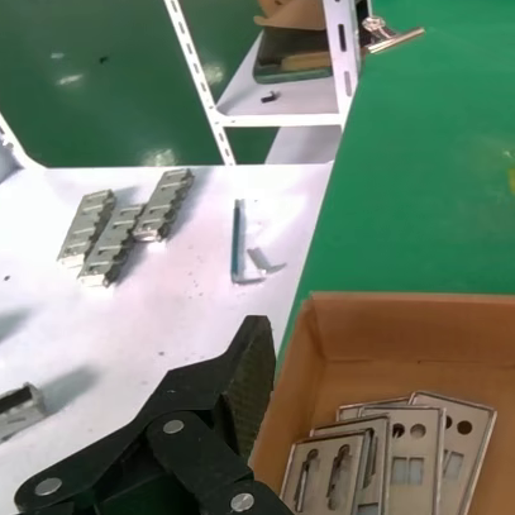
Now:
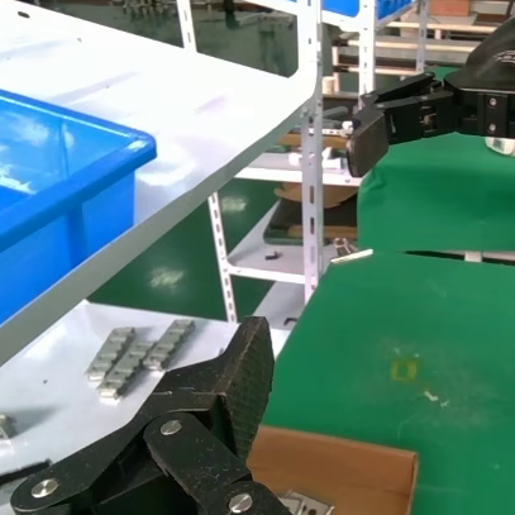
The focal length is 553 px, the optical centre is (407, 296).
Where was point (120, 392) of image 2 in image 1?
[111, 278]
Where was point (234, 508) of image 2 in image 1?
on the gripper
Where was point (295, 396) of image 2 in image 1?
[373, 241]
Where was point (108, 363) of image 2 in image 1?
[86, 241]
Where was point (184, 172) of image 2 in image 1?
out of view
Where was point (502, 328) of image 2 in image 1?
out of view
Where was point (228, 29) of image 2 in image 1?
out of view
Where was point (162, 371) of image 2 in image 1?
[163, 241]
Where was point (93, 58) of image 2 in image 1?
out of view
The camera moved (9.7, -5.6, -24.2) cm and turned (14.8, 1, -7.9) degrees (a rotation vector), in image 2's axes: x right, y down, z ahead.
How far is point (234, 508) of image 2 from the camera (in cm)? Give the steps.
In image 1: it moves with the camera, so can't triangulate
Depth by eye ≈ 8.7 cm
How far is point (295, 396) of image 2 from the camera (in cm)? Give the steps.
In image 1: (373, 241)
Lens distortion: small
With the camera's turn undone = (373, 241) rotated by (-14.8, -1, 7.9) degrees = (361, 379)
Disparity in x = 361 − 295 = 66 px
Pixels from centre = 361 − 407 = -46 px
Depth = (focal length × move right − pixels from centre × move ahead) / disparity = (553 × 9.7 − (-46) × (-24.2)) / 66 = (5364.1 − 1113.2) / 66 = 4250.9 / 66 = 64.4 cm
